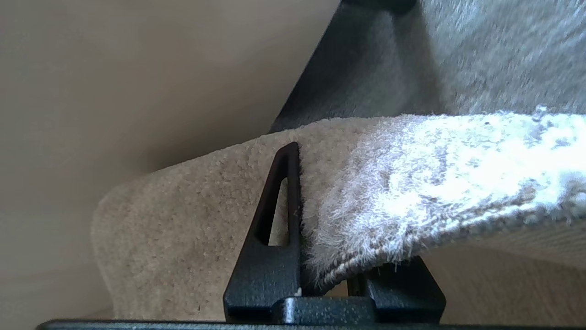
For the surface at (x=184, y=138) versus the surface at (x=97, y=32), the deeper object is the surface at (x=184, y=138).
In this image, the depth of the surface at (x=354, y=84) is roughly 384 mm.
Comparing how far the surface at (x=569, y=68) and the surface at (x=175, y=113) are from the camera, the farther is the surface at (x=569, y=68).
